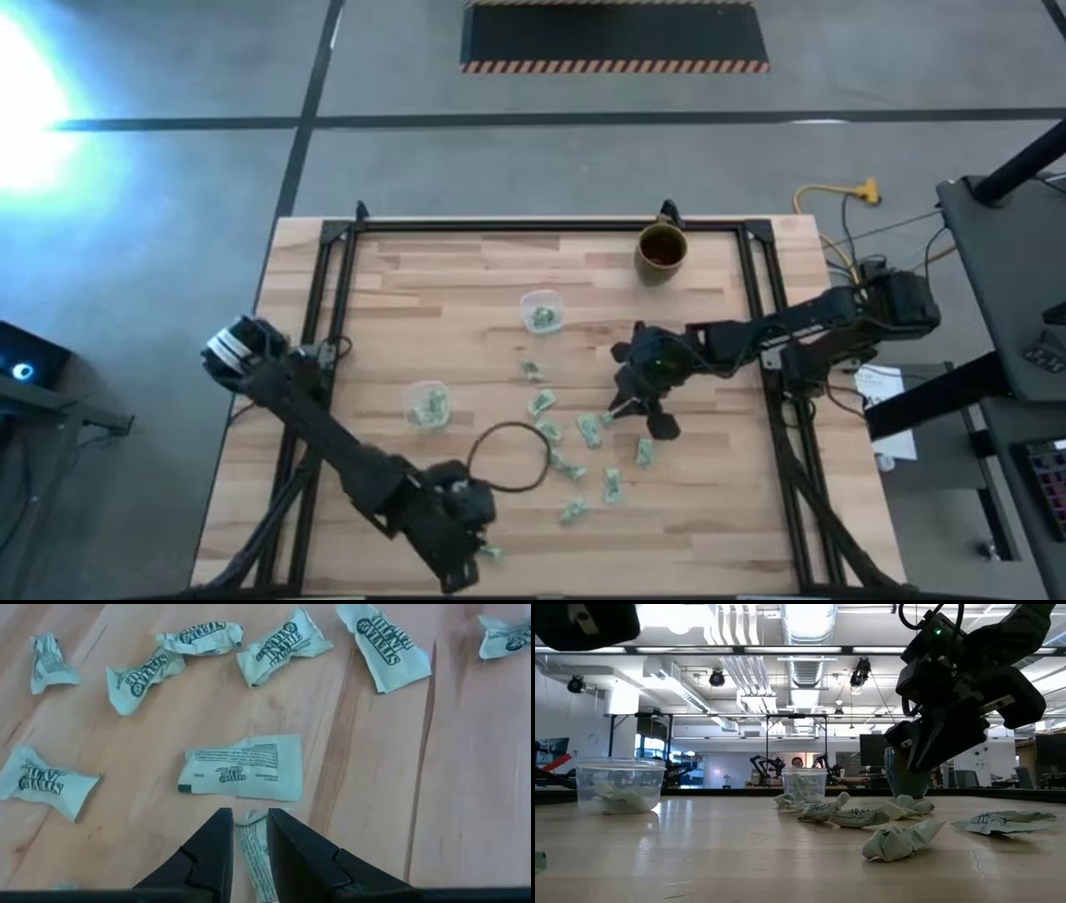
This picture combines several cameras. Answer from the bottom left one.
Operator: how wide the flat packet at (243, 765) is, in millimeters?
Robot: Just about 29 millimeters.
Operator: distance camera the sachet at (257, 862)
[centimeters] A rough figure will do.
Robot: Looks like 14 centimeters.
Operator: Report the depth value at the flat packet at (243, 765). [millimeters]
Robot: That's 162 millimeters.
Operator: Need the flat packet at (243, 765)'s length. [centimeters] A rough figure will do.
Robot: around 6 centimeters
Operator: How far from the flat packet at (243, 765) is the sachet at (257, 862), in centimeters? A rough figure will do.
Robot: Roughly 5 centimeters.
